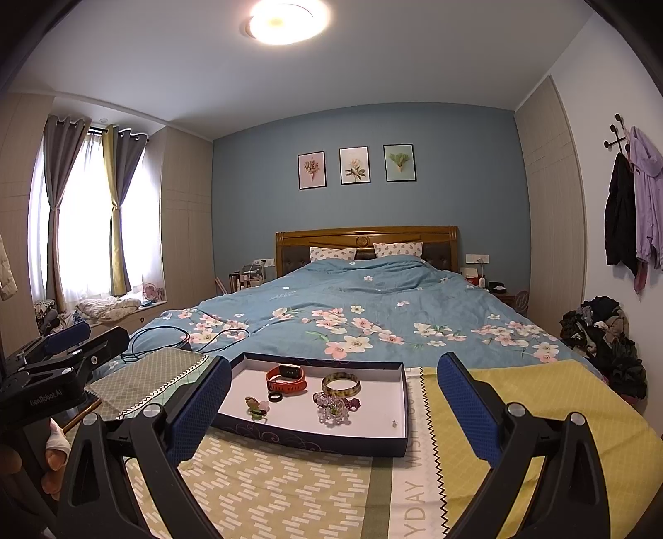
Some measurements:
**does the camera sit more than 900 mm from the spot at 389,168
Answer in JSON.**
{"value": true}

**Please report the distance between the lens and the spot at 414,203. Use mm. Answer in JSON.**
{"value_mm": 2281}

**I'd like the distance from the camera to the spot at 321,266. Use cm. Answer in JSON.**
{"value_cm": 219.1}

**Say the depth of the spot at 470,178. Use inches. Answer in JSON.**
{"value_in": 82.1}

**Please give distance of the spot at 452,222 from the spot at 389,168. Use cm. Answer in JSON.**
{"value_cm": 81.0}

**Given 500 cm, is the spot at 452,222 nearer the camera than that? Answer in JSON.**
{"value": true}

